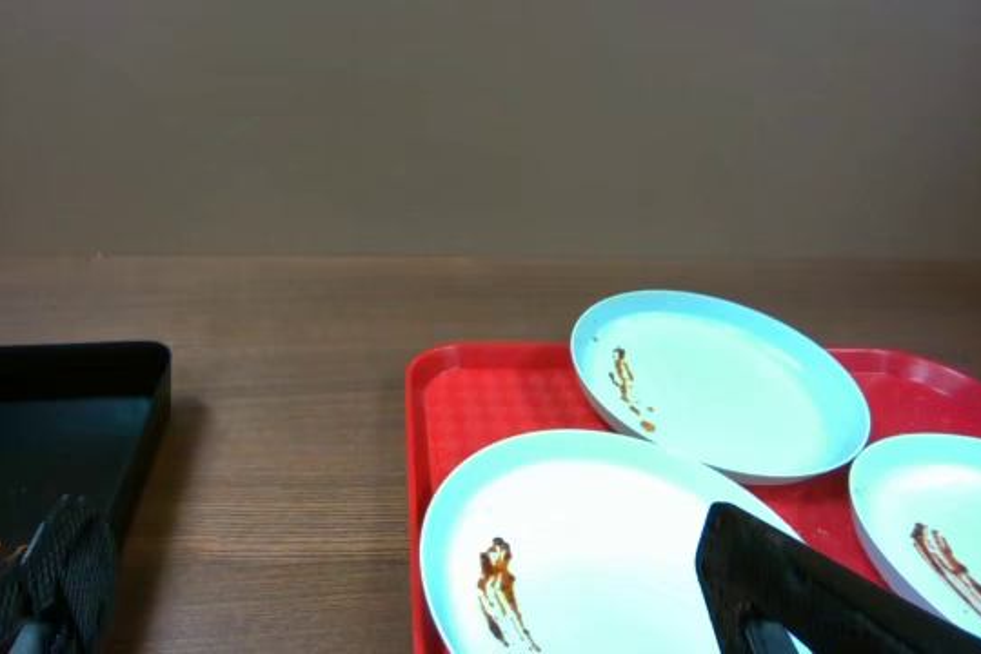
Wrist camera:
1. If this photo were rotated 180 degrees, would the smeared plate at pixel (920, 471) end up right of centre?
No.
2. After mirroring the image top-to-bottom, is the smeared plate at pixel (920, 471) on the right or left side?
Right.
